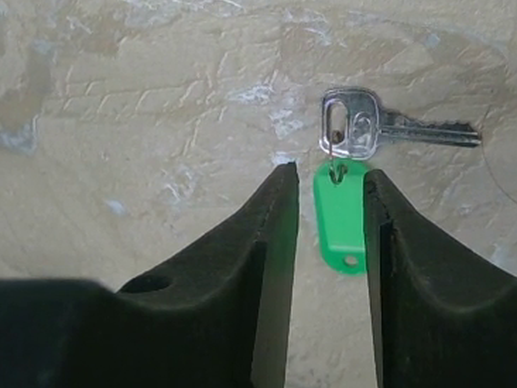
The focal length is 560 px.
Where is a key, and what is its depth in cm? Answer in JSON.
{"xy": [358, 124], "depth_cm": 18.6}
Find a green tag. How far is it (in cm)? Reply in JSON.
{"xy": [339, 202], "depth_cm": 19.5}
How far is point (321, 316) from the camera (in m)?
0.22
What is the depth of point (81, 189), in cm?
22.3
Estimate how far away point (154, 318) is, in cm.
4.2
